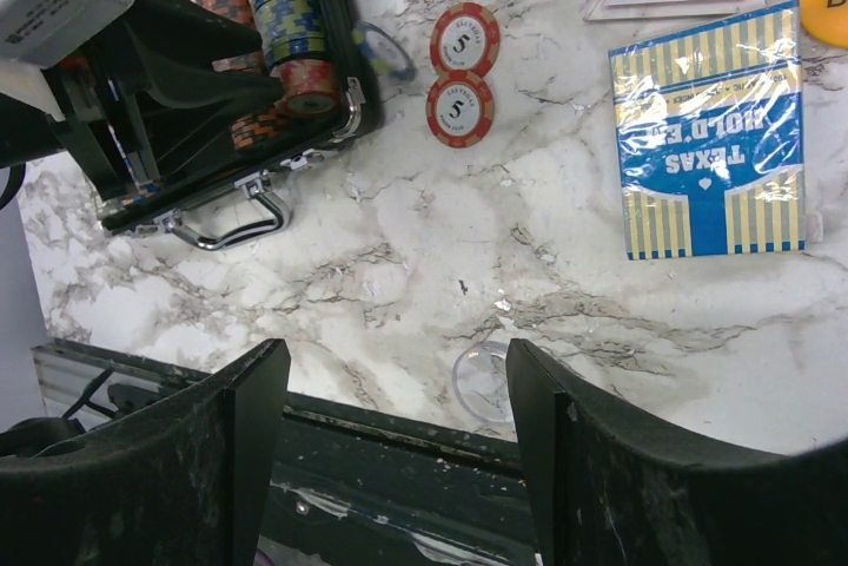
### Which is closer to the hand's fingertips, the case handle located at (x=229, y=224) or the blue card deck located at (x=715, y=147)?
The blue card deck

